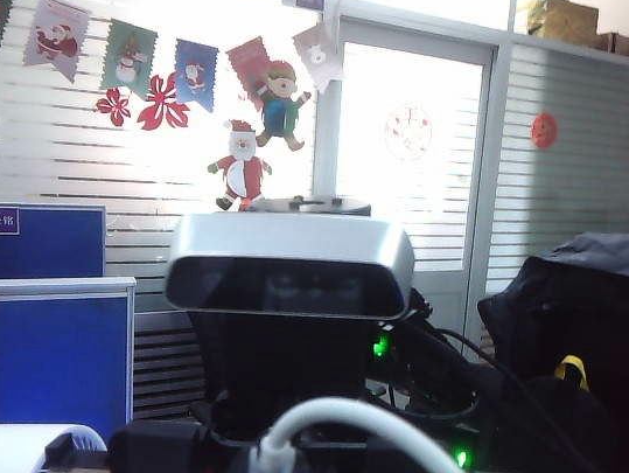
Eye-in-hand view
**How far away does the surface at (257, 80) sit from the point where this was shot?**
Approx. 5.2 ft

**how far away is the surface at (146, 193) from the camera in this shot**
Approx. 5.0 ft

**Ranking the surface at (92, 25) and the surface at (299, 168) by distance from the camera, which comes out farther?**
The surface at (299, 168)

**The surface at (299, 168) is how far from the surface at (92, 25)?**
Approx. 2.2 ft

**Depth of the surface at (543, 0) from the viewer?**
Approx. 5.9 ft

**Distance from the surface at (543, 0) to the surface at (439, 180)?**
Approx. 2.3 ft

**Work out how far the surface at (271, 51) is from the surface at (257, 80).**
Approx. 0.3 ft

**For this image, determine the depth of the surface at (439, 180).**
Approx. 5.8 ft

